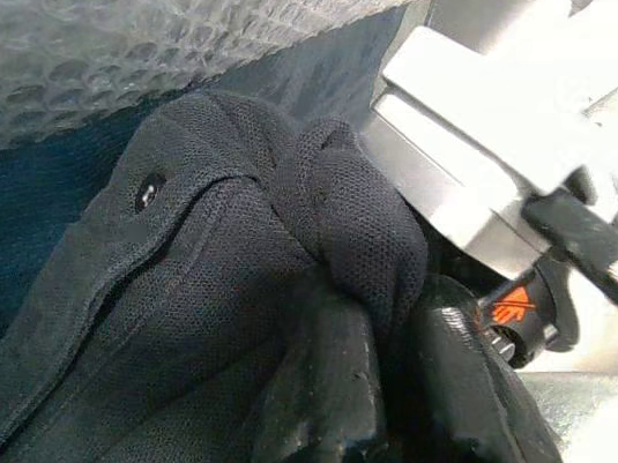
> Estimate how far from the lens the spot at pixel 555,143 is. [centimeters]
The camera is 7.1 cm from the spot at pixel 555,143.
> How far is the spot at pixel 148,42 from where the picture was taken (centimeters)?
It's roughly 10.2 cm from the lens.
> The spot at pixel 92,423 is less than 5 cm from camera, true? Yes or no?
No.
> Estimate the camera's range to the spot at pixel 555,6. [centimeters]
Around 35.4 cm.
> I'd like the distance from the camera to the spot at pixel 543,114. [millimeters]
Around 72 mm.
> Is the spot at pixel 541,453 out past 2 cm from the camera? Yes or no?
Yes.
